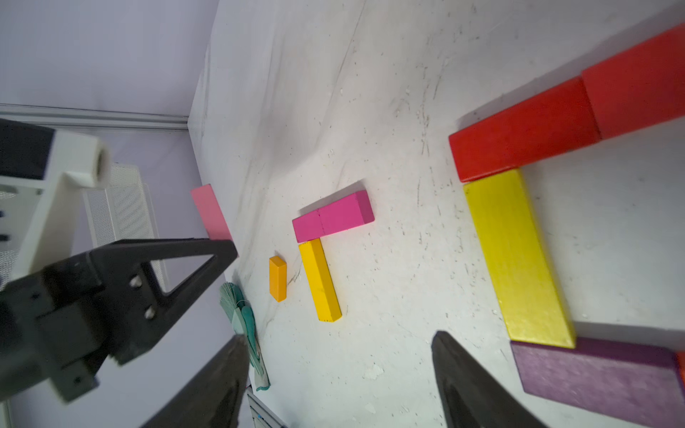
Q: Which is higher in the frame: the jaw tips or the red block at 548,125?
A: the red block at 548,125
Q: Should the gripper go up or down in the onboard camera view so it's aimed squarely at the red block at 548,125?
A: up
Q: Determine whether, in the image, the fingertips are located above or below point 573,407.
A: above
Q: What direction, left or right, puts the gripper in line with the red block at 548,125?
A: right
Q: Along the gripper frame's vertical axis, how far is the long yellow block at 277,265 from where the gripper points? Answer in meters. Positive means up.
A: -0.149
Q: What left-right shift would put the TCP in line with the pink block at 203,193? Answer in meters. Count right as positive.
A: -0.117
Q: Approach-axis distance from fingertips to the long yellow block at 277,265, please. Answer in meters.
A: 0.232
